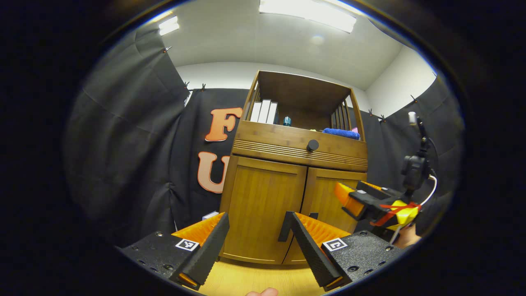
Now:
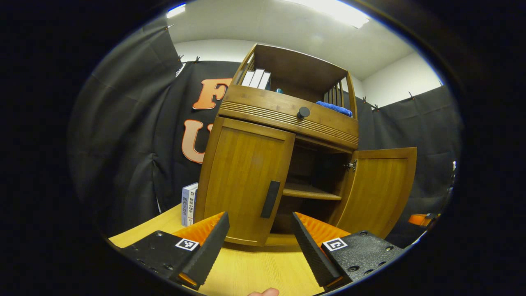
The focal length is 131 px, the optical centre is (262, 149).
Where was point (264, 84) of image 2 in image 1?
[272, 117]
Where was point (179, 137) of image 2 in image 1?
[194, 168]
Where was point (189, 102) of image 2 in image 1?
[201, 134]
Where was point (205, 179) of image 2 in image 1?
[224, 211]
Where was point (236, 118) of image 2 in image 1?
[250, 156]
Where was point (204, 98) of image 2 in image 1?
[215, 130]
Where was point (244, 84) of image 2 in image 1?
[253, 118]
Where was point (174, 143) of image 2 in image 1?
[189, 173]
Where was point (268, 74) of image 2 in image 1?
[274, 104]
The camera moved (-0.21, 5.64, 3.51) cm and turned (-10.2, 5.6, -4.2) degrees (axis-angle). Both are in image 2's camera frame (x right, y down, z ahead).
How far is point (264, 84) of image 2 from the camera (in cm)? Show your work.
In image 1: (272, 117)
Lens distortion: too large to triangulate
Depth: about 57.6 cm
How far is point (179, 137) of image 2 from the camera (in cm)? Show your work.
In image 1: (194, 168)
Lens distortion: too large to triangulate
Depth: about 79.2 cm
